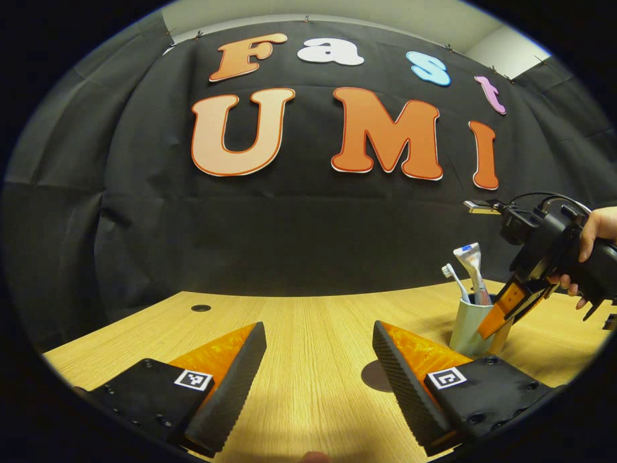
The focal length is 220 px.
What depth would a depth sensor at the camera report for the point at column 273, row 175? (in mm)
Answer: The distance between the lens and the point at column 273, row 175 is 531 millimeters.
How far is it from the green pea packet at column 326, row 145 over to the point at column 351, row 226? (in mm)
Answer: I can't find the green pea packet in this picture.
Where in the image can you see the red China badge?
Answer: This photo doesn't show any red China badge.
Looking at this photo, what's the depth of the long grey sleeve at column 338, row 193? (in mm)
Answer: I can't see the long grey sleeve here.
